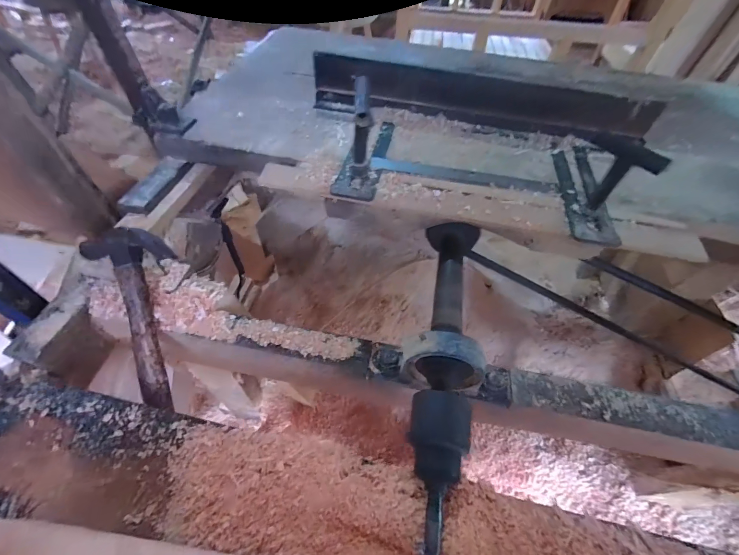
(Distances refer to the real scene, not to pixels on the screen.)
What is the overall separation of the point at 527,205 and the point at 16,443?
688 millimetres

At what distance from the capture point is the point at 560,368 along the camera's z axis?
102.8cm

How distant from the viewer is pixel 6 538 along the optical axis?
248mm

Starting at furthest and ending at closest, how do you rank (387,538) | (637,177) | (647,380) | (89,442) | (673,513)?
(647,380) → (673,513) → (637,177) → (89,442) → (387,538)

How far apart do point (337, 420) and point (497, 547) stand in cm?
52.2

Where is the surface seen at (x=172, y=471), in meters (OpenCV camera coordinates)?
(-0.209, 0.205, 0.345)

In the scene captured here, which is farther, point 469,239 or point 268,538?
point 469,239

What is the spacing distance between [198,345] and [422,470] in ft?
1.067

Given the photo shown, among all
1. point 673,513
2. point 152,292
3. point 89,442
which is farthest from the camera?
point 673,513

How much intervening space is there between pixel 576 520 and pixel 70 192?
71.5 centimetres

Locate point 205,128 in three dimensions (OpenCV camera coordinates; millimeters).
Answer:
(-290, -262, 575)

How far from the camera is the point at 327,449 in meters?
0.353

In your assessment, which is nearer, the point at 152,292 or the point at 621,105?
the point at 152,292

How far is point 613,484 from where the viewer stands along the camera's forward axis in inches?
32.66

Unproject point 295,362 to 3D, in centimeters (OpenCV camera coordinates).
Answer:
(-9.9, 11.5, 43.8)

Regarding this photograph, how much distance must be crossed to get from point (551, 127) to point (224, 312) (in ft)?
2.124

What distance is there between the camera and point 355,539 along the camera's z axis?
0.306 meters

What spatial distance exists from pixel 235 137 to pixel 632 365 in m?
1.211

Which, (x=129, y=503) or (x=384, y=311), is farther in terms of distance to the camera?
(x=384, y=311)

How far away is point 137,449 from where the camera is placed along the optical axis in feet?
1.169

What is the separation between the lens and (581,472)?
33.53 inches

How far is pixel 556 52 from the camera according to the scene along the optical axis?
52.15 inches

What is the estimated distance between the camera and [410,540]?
11.78 inches
